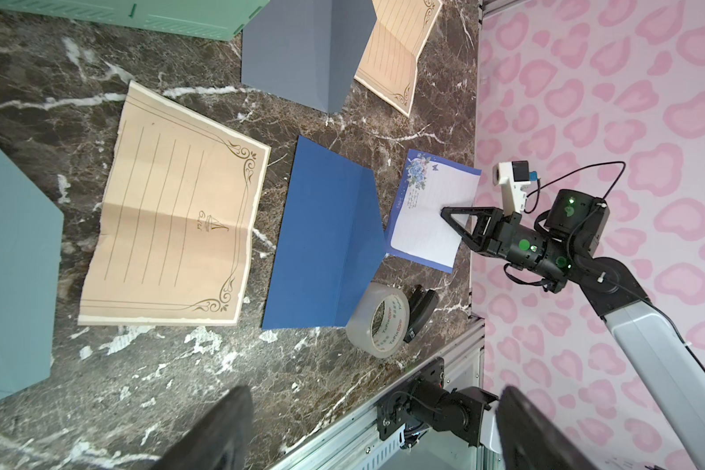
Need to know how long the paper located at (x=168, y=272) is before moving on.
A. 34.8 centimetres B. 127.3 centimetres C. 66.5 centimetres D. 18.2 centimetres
D. 18.2 centimetres
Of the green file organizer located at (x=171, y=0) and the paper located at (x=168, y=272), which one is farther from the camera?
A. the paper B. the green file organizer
A. the paper
